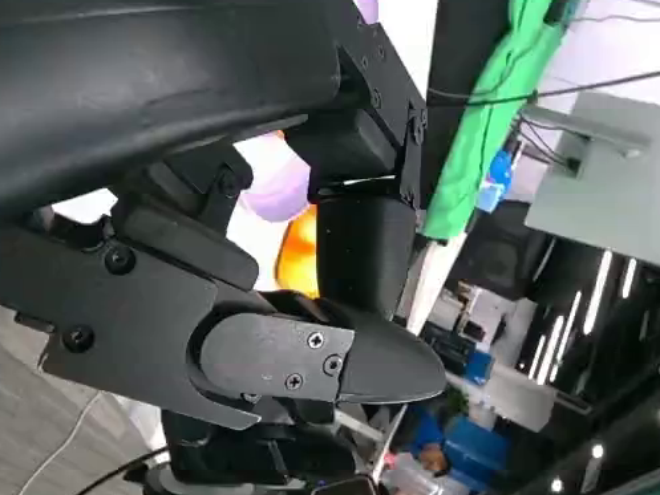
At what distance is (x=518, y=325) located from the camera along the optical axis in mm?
4707

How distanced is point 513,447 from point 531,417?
318mm

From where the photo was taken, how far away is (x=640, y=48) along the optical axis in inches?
61.94

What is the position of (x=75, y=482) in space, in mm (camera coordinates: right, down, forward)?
(-719, 667, 1501)

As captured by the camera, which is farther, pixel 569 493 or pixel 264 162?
pixel 569 493

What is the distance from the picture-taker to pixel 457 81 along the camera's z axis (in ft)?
2.291

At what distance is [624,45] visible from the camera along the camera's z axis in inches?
62.54

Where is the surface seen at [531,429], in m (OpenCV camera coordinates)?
(1.742, 1.577, 4.461)

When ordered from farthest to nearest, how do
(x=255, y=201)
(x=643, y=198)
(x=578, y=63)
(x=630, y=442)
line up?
(x=630, y=442), (x=578, y=63), (x=643, y=198), (x=255, y=201)

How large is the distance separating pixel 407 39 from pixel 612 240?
2.398 feet

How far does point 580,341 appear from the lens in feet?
14.775

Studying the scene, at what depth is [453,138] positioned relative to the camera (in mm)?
771

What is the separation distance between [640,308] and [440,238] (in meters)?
4.150

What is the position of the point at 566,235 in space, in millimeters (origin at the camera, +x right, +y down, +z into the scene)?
(491, -25, 1067)

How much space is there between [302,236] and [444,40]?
373 mm

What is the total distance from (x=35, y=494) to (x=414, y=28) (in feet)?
4.775

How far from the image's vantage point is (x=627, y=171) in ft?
3.739

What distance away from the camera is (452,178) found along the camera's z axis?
0.805m

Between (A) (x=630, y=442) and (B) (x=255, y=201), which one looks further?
(A) (x=630, y=442)

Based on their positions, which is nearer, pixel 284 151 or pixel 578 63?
pixel 284 151

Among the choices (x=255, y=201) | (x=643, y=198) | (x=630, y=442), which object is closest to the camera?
(x=255, y=201)

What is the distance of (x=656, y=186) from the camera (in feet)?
3.651

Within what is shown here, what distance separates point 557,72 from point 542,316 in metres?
3.363
